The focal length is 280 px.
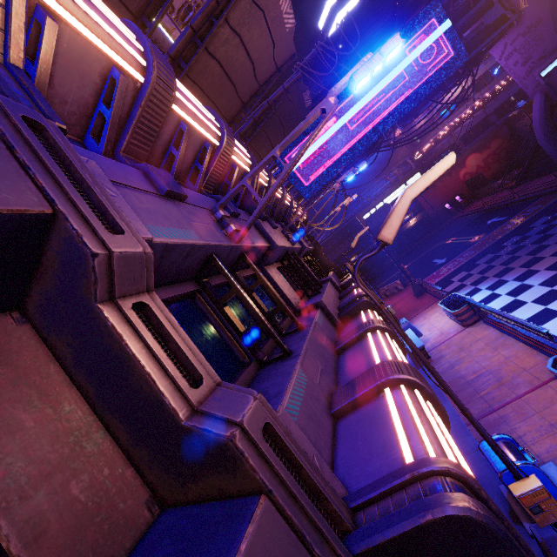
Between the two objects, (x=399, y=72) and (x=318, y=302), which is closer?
(x=318, y=302)

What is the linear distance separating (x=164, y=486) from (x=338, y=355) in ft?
11.9

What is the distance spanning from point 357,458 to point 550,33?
27.9m

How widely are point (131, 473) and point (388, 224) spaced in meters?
3.55

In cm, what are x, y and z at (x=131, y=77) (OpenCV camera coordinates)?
(-148, -203, 281)

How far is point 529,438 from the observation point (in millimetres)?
6367

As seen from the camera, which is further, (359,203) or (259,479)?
(359,203)

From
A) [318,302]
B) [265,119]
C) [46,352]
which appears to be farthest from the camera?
[265,119]

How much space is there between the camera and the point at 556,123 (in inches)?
795

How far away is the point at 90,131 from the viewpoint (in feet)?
8.91

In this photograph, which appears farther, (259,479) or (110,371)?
(110,371)

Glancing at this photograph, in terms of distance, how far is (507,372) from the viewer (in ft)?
27.7

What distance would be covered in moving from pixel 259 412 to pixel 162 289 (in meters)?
1.95

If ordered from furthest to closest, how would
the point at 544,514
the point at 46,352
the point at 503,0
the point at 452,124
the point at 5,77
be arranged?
the point at 452,124, the point at 503,0, the point at 544,514, the point at 5,77, the point at 46,352

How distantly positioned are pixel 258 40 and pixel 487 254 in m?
18.3

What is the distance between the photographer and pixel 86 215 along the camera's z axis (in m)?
1.32

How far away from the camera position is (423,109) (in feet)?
71.8

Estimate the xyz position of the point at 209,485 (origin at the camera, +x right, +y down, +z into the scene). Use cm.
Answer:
(-30, 91, 123)

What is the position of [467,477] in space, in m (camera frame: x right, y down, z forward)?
(0.93, 0.98, 1.37)

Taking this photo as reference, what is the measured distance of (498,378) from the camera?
850cm

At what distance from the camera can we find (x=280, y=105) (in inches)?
484

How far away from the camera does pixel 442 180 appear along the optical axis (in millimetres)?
39562

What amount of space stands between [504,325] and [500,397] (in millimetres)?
3772
